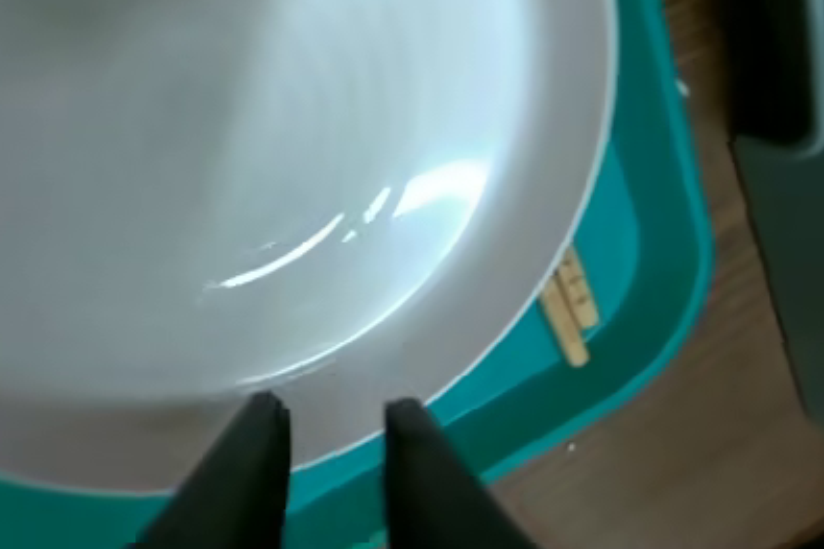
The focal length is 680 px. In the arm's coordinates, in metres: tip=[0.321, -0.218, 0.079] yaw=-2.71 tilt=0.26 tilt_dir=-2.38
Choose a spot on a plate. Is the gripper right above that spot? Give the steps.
Plate: pixel (142, 78)
Where the gripper would land: (259, 215)
Offset right in the picture ≈ -0.024 m
Offset up in the picture ≈ 0.034 m
Picture right, in the arm's axes = (cos(yaw), sin(yaw)) = (cos(-2.71), sin(-2.71)) = (-0.908, -0.418)
Picture up, in the arm's axes = (-sin(yaw), cos(yaw)) = (0.418, -0.908)
Move = offset right × picture right + offset up × picture up = -0.024 × (-0.908, -0.418) + 0.034 × (0.418, -0.908) = (0.036, -0.021) m
Target = tip + move = (0.321, -0.218) + (0.036, -0.021) = (0.357, -0.239) m
Length of the move = √(0.036² + (-0.021)²) = 0.042 m
Lined up (within 0.02 m)? 0.042 ≥ 0.02, so no
